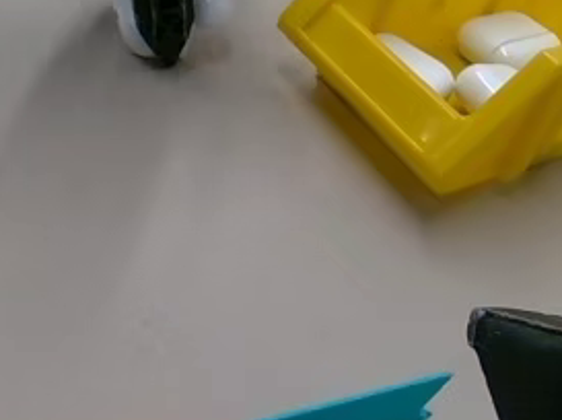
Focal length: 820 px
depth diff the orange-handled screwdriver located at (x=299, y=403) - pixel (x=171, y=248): Not in the image.
